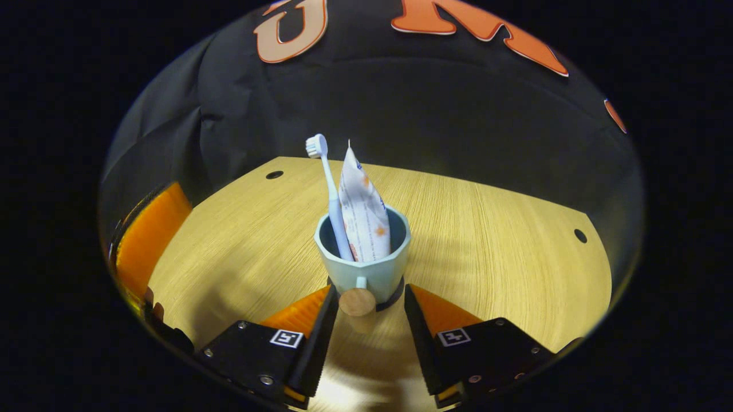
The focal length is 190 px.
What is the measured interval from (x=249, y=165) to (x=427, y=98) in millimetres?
599

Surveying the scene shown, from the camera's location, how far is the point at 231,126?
0.423 metres

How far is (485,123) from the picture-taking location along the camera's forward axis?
261 mm

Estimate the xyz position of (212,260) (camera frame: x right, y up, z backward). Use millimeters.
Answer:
(-261, -71, -243)

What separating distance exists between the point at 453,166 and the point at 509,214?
0.174 m

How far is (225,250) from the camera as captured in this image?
26.0 cm

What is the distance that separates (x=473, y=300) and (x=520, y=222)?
0.223 meters

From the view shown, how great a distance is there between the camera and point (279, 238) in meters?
0.279

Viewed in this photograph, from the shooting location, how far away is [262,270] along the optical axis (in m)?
0.230

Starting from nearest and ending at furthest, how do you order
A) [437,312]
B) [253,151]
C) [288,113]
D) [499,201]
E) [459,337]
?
[459,337], [437,312], [499,201], [288,113], [253,151]

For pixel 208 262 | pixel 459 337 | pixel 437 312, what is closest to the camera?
pixel 459 337

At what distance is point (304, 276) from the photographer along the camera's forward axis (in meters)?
0.224

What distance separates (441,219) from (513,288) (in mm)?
174

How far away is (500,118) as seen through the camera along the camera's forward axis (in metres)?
0.233

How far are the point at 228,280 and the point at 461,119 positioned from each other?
51.5cm

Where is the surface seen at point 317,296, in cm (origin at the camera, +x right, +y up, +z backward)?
(-3.3, -6.0, -12.5)

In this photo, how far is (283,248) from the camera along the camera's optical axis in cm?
26.3

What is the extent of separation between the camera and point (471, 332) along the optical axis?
0.063 metres

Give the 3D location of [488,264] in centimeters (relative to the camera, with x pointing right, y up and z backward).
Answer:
(17.5, -6.4, -21.5)

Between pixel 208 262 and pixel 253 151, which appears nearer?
pixel 208 262

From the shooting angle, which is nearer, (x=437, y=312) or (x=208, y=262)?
(x=437, y=312)

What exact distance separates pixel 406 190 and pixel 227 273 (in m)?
0.366

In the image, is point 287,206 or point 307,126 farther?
point 307,126
